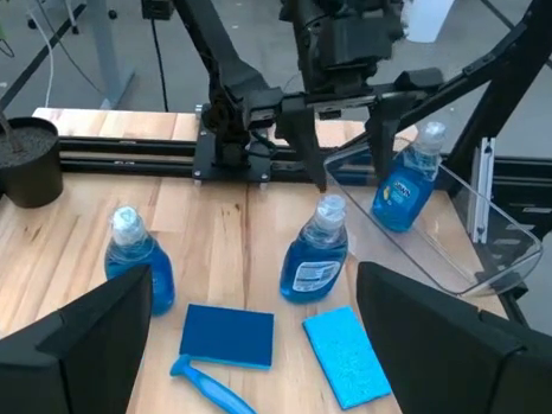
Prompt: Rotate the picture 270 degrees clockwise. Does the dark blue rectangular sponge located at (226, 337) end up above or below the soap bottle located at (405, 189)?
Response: below

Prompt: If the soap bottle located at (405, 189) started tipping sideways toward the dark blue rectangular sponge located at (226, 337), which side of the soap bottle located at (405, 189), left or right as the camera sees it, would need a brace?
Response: left

